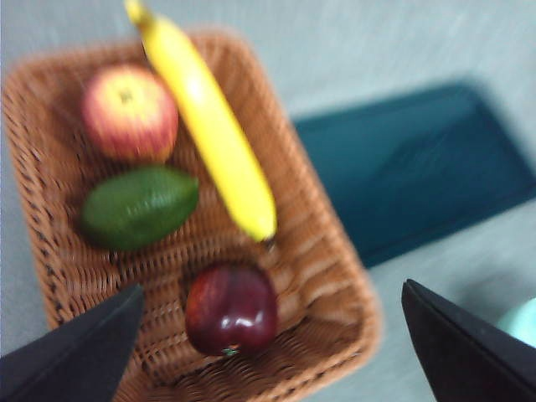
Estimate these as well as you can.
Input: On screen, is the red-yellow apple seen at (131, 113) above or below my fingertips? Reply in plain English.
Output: In the 2D image, the red-yellow apple seen at (131, 113) is above the fingertips.
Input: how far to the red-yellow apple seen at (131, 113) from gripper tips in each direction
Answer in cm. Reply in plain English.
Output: 10.3 cm left, 3.5 cm up and 17.1 cm forward to reach the red-yellow apple seen at (131, 113).
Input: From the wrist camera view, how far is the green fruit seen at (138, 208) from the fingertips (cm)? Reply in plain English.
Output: approx 16.9 cm
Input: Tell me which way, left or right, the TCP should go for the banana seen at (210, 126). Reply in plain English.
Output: Should be left.
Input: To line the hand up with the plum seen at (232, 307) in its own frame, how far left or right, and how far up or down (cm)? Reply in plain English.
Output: To line the gripper up with the plum seen at (232, 307) in its own frame, it should move 2.8 cm left and 7.8 cm down.
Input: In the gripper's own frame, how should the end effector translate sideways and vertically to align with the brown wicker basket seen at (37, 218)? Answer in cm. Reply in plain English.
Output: In the gripper frame, pointing the fingers straight at the brown wicker basket seen at (37, 218) calls for a shift of 15.4 cm left and 2.6 cm down.
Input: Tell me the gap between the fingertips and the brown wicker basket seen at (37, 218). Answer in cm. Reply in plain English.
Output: 19.9 cm from the fingertips.
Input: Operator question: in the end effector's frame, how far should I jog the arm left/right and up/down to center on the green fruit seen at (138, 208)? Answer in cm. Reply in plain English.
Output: In the gripper's frame, pointing the fingers straight at the green fruit seen at (138, 208) calls for a shift of 9.4 cm left and 2.5 cm down.
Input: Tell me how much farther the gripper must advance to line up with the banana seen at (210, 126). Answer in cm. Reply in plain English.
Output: About 20.1 cm, forward only.
